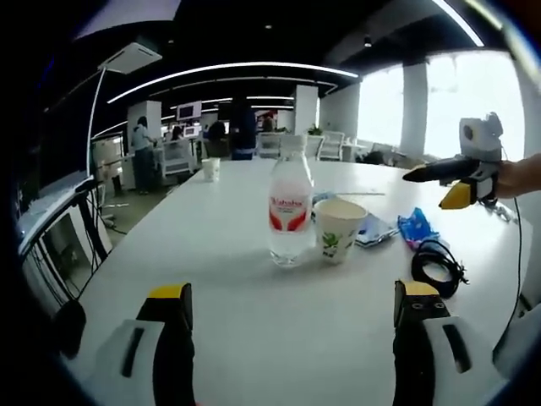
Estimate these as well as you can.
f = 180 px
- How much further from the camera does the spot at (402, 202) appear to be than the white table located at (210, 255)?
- 24.4 centimetres.
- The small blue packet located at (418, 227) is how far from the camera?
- 32.5 centimetres.
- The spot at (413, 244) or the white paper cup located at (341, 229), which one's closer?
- The white paper cup located at (341, 229).
